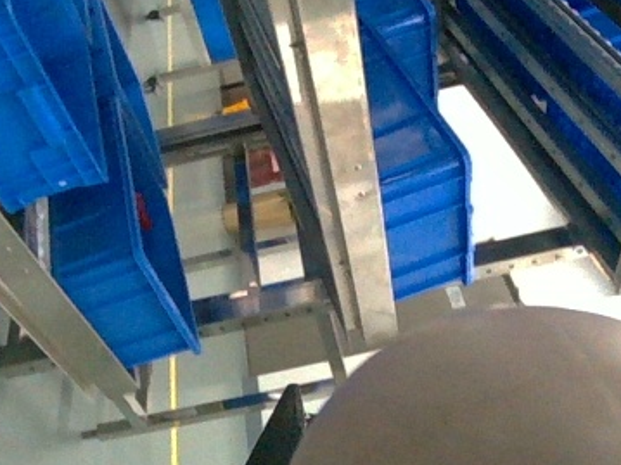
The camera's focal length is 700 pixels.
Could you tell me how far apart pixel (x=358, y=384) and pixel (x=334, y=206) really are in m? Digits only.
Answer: 1.003
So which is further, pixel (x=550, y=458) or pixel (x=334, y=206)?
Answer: pixel (x=334, y=206)
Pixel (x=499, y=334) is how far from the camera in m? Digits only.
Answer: 0.085
